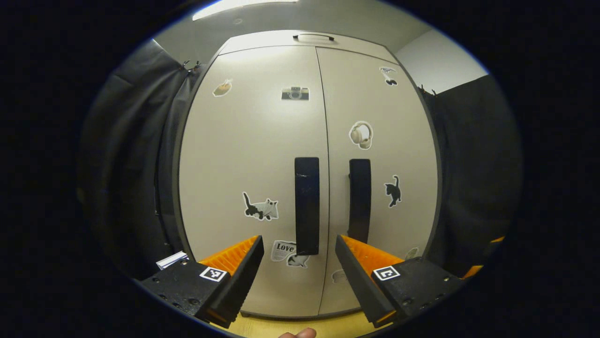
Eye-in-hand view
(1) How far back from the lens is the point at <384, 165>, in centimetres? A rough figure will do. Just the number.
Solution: 21
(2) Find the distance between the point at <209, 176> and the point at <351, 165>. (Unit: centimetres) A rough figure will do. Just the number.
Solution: 20
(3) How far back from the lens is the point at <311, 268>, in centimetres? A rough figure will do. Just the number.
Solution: 19
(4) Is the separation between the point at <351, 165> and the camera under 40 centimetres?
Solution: yes
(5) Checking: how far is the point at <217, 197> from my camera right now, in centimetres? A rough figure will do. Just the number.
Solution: 19
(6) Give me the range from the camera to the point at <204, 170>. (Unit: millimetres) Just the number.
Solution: 193
